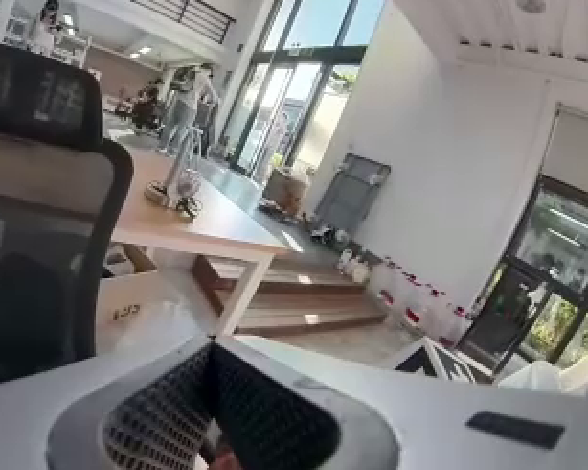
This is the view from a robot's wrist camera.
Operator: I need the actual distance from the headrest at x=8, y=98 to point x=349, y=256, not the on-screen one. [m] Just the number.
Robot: 2.94
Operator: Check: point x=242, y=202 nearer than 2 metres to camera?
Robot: nope
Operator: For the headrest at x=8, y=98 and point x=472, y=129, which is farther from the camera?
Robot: point x=472, y=129
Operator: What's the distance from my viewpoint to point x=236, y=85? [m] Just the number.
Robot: 5.56
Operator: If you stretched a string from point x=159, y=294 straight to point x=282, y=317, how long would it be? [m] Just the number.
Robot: 0.82
